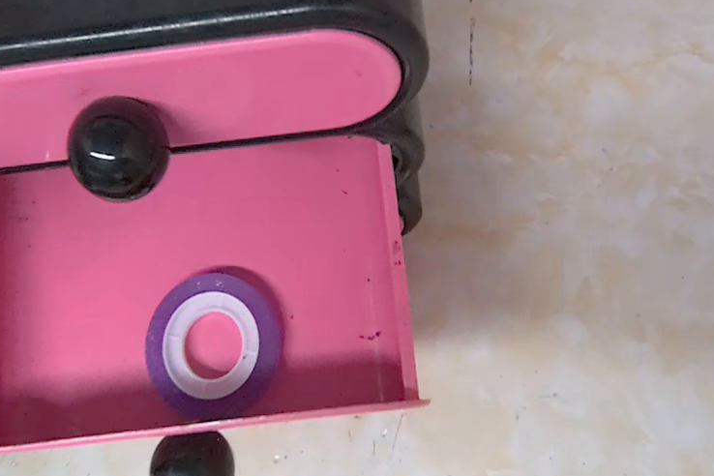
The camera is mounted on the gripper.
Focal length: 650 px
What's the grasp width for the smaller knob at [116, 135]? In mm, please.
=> 29 mm
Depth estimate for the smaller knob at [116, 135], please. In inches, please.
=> 7.6 in
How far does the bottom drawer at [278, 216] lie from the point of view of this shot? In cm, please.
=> 27.6 cm
